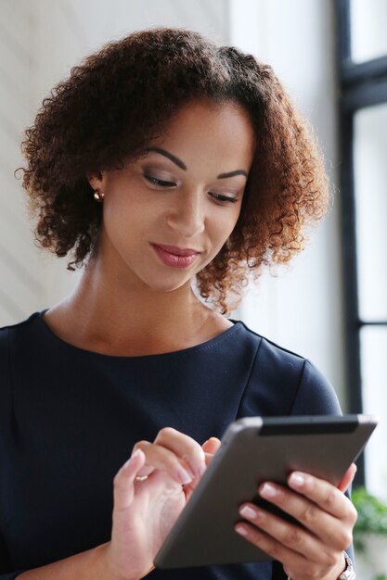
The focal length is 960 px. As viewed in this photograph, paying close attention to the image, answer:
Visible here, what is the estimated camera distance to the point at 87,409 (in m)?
1.45

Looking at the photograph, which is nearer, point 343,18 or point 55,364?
point 55,364

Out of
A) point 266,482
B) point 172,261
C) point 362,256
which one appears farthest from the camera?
point 362,256

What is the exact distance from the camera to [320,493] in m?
1.09

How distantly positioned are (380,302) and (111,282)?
5.33 feet

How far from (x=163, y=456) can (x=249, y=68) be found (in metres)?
0.65

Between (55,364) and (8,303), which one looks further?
(8,303)

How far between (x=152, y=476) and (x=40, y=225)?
646 mm

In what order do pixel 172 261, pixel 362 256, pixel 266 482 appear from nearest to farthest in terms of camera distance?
1. pixel 266 482
2. pixel 172 261
3. pixel 362 256

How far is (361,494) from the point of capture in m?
2.84

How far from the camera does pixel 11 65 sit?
3275 mm

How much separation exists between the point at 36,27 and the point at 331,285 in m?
1.35

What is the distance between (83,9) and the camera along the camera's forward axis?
10.3 ft

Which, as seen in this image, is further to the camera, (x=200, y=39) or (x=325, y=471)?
(x=200, y=39)

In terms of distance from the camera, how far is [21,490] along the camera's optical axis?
1.39 m

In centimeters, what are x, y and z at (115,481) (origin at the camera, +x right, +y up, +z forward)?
(-9, -22, 111)

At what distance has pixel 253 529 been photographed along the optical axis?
3.78 ft

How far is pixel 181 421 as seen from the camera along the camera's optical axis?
4.75ft

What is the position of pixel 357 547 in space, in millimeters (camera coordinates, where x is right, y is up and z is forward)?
(479, -750, 2795)

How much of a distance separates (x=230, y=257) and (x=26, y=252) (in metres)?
1.76

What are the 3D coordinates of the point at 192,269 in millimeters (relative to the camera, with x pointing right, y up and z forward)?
(-1, 31, 1407)

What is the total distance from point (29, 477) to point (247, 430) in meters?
0.51

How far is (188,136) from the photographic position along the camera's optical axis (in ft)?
4.45
